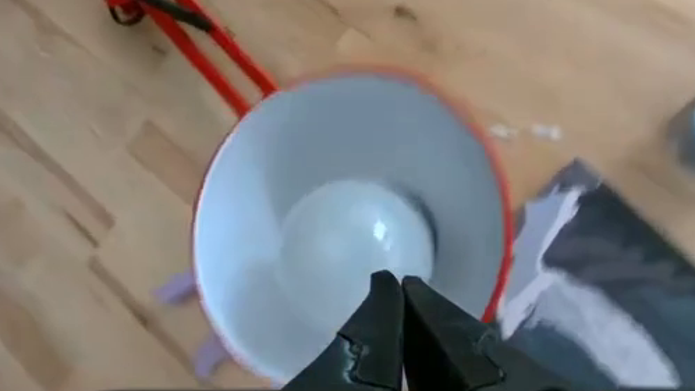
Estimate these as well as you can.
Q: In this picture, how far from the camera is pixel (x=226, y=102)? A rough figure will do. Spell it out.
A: Three hundred forty-one millimetres
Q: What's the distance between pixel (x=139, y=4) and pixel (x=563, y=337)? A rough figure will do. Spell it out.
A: Three hundred ninety-two millimetres
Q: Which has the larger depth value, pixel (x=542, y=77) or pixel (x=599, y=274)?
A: Pixel (x=542, y=77)
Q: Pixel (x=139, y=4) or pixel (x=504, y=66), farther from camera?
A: Pixel (x=139, y=4)
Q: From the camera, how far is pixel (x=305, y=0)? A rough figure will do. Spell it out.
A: Three hundred forty-two millimetres
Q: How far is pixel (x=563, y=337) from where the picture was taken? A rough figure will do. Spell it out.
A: Two hundred forty-five millimetres
